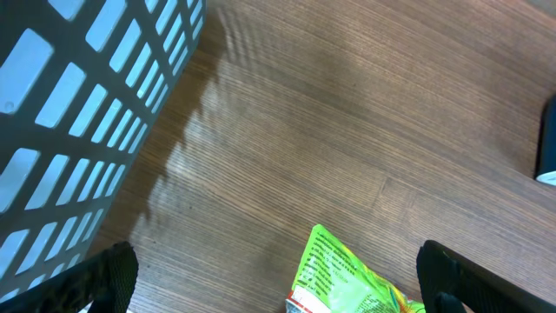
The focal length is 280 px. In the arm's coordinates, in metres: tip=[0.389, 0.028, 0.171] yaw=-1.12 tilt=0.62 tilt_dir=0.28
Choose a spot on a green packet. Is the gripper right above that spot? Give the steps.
Green packet: at (336, 286)
Where the gripper would land: (255, 221)
Error right in the image ≈ 0.072 m
Error up in the image ≈ -0.055 m
Image right, in the arm's axes = (cos(yaw), sin(yaw)) = (cos(-1.12), sin(-1.12)) = (0.436, -0.900)
Image up, in the arm's axes = (-sin(yaw), cos(yaw)) = (0.900, 0.436)
Move = error right × image right + error up × image up = 0.072 × (0.436, -0.900) + (-0.055) × (0.900, 0.436) = (-0.018, -0.089) m
Target = tip + move = (0.389, 0.028) + (-0.018, -0.089) = (0.371, -0.061) m
Distance to move = √((-0.018)² + (-0.089)²) = 0.091 m
Lined up (within 0.02 m)? 0.091 ≥ 0.02, so no
